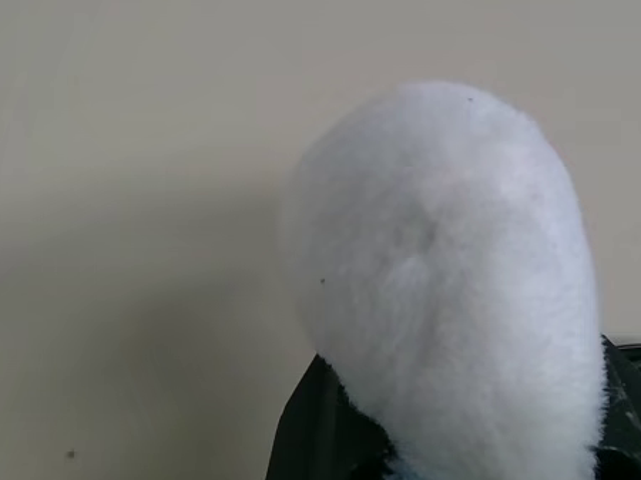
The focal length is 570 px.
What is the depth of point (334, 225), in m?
0.07
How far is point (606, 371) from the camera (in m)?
0.07
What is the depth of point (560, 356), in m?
0.06
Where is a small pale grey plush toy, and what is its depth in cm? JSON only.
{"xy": [436, 249], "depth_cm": 6.0}
